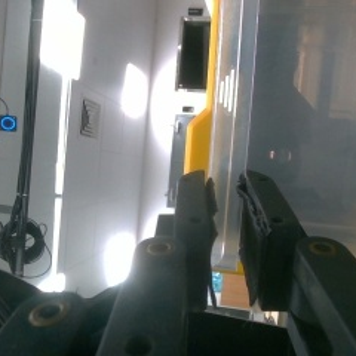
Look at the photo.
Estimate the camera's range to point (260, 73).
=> approx. 141 mm
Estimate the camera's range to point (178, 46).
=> approx. 3453 mm
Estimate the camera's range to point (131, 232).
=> approx. 3991 mm
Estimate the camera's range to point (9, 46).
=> approx. 2014 mm
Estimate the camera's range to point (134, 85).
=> approx. 3734 mm
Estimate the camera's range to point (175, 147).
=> approx. 3746 mm
